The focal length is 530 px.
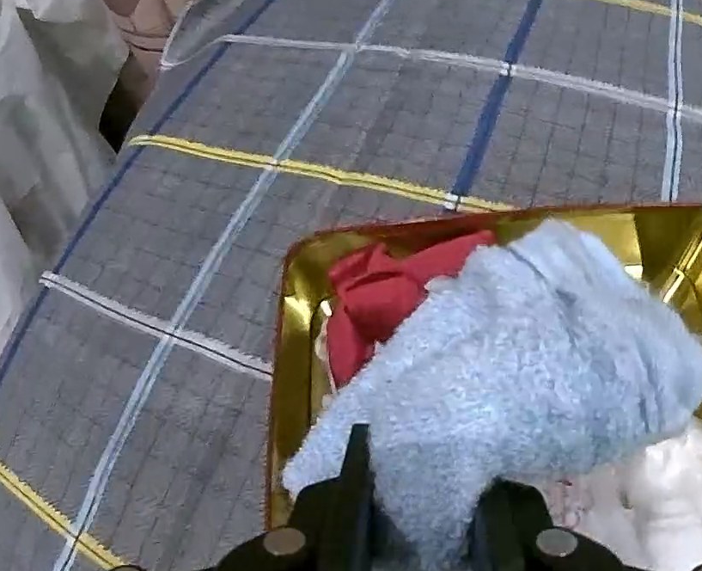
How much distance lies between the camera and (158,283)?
0.858 feet

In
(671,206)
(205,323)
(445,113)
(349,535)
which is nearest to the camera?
(349,535)

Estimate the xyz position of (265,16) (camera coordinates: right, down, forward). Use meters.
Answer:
(-0.073, -0.210, 0.374)

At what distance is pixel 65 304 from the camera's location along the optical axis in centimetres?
26.8

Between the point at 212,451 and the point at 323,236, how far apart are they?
0.335 feet

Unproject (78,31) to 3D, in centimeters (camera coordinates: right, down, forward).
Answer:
(-37.8, -34.0, 58.6)

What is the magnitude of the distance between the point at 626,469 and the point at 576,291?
7.5 cm

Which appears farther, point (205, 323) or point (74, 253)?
point (74, 253)

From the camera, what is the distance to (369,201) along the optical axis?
0.262 m

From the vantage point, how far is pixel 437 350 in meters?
0.113

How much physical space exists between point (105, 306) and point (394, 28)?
0.836ft

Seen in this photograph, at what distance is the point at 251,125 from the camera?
1.010 feet

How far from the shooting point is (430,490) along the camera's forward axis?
95 millimetres

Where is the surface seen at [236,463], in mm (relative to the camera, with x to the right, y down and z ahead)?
(-49, 73, 207)

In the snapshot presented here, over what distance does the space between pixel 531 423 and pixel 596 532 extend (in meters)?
0.054

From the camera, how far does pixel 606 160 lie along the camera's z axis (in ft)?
0.804

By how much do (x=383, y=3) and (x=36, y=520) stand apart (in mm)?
393

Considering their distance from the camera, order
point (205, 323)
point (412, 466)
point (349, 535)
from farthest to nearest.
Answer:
point (205, 323) → point (412, 466) → point (349, 535)

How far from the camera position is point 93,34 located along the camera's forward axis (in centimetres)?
60.1

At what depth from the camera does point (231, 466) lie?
0.677ft

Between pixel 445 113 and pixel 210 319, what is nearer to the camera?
pixel 210 319

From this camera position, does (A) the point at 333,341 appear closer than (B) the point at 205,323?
Yes

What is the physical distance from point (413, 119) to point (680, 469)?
222 millimetres
